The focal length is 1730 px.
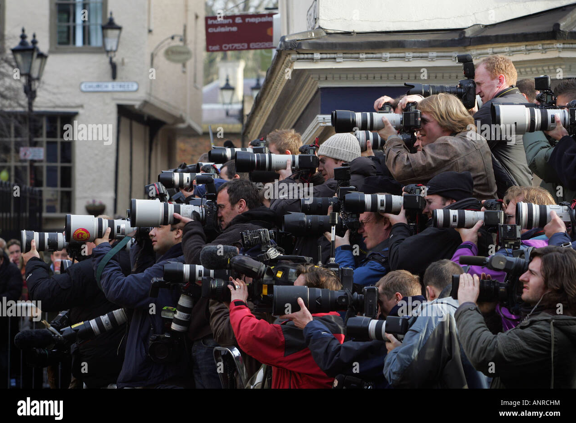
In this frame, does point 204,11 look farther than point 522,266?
Yes

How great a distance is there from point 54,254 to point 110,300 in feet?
31.0

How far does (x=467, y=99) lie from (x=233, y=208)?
1.74 metres

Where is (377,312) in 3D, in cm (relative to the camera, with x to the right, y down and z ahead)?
(43, 49, 841)

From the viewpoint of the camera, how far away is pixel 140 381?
1115 cm

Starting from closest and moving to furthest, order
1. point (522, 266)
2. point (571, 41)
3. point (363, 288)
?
point (522, 266) → point (363, 288) → point (571, 41)

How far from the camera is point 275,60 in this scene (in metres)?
19.4

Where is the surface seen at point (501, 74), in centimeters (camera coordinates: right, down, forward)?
(141, -90, 1139)

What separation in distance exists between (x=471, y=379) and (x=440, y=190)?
6.36ft

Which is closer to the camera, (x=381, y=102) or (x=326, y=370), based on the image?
(x=326, y=370)

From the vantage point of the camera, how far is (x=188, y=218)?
1162 centimetres

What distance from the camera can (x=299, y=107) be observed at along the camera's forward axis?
21.0 m

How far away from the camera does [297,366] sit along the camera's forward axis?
9054 mm

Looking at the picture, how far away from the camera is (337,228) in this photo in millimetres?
10570

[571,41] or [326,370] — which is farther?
[571,41]

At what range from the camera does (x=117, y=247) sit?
12164 mm

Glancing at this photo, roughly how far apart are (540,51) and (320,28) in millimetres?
3069

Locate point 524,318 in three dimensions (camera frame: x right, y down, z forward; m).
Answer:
(1.02, 0.46, 7.44)

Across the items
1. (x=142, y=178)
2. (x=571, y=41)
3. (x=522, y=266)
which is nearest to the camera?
(x=522, y=266)

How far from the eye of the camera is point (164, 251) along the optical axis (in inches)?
479

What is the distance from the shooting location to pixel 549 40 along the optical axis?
1585 centimetres

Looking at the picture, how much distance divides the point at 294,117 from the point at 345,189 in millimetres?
12316

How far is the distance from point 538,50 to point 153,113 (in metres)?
25.4
